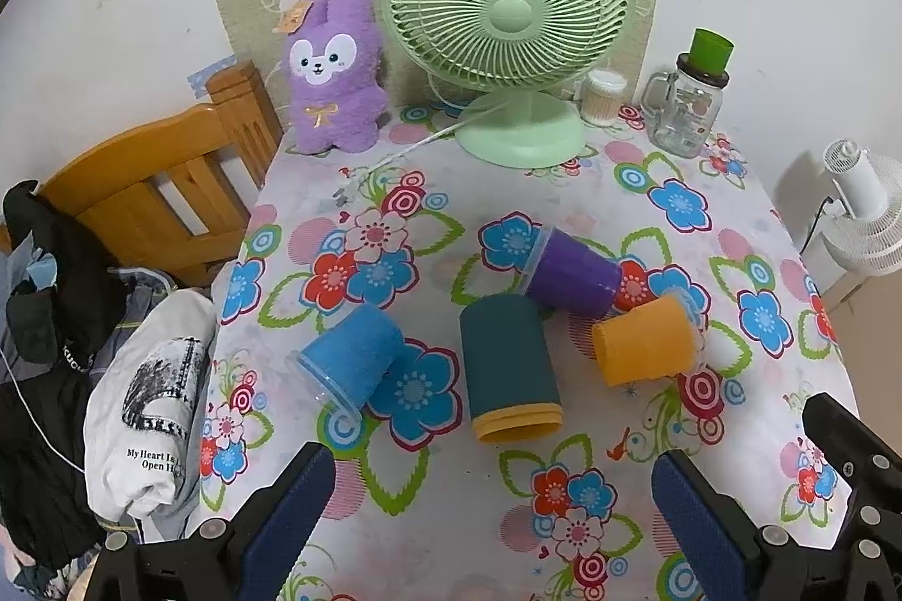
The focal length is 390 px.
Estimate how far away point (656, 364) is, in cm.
28.9
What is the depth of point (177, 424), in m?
0.39
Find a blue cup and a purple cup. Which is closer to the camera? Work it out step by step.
Blue cup: at (350, 359), depth ≈ 27.8 cm
Purple cup: at (571, 276), depth ≈ 31.2 cm
Compare the depths: 27.8 < 31.2
Closer: blue cup
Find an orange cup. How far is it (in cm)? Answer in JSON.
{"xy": [645, 350], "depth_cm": 28.7}
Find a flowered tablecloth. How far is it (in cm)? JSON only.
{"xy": [488, 593], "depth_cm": 25.5}
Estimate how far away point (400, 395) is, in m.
0.33
